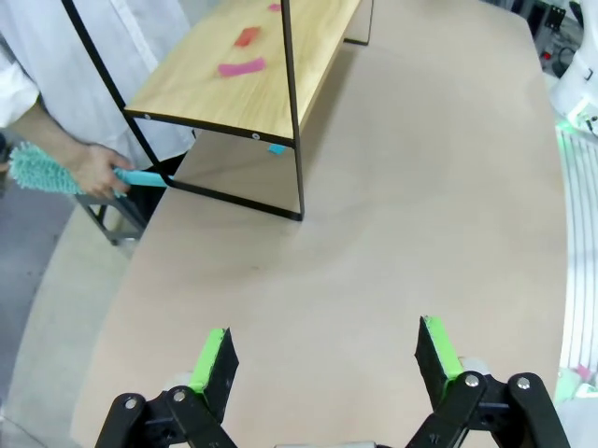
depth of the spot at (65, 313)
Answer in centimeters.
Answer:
124.8
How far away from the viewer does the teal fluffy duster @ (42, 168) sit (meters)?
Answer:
0.539
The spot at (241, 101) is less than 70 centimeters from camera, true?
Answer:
Yes
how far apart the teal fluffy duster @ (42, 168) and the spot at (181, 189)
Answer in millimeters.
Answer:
375
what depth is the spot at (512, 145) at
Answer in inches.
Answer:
18.9
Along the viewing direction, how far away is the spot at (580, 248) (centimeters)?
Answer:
54.7
